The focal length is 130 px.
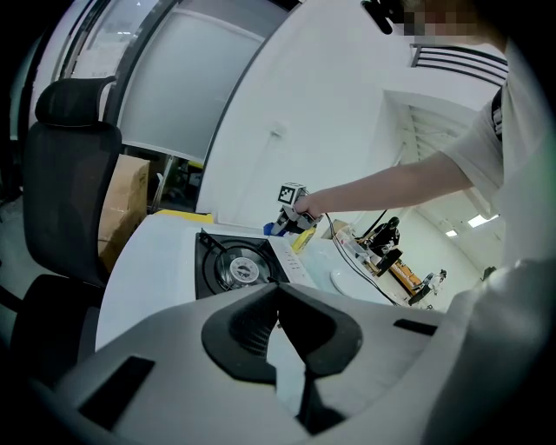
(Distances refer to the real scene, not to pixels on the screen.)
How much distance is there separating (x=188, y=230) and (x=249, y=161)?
762 millimetres

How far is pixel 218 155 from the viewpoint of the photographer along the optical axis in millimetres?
781

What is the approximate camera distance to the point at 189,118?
79.3 cm

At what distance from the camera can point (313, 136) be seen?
94.7 centimetres

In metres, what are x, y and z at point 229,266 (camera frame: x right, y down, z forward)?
(-0.102, 0.099, 0.268)

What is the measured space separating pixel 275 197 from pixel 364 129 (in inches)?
47.12

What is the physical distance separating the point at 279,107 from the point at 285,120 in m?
0.102

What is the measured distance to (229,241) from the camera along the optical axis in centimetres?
32.4

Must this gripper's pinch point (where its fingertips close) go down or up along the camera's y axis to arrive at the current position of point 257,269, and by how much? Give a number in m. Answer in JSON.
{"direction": "down", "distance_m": 0.061}

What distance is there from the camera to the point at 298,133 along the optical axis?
0.894 meters

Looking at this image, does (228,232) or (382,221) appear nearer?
(228,232)

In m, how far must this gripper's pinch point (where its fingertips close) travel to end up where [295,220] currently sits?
0.310

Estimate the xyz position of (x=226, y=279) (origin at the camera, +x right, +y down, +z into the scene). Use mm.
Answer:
(-99, 115, 236)

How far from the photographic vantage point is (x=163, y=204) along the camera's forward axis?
1300mm

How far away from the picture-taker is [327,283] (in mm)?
487

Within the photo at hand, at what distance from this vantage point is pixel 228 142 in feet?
2.485

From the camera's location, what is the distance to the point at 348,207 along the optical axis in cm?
33.1

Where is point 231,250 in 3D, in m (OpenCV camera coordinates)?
(-0.108, 0.071, 0.301)

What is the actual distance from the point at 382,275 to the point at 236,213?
489.7 cm

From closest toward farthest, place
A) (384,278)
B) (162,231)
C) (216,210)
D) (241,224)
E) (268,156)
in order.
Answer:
1. (162,231)
2. (268,156)
3. (216,210)
4. (241,224)
5. (384,278)

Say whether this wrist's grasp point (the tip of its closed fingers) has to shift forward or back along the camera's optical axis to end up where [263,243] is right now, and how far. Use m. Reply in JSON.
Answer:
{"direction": "forward", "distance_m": 0.274}

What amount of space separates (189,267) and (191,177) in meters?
1.771

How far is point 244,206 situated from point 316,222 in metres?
0.831

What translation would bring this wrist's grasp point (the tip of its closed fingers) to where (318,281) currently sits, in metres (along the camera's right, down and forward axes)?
(0.157, 0.185, 0.369)

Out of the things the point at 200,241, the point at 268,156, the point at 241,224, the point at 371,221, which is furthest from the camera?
the point at 371,221

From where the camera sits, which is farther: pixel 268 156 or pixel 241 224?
pixel 241 224

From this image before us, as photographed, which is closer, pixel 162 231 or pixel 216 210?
pixel 162 231
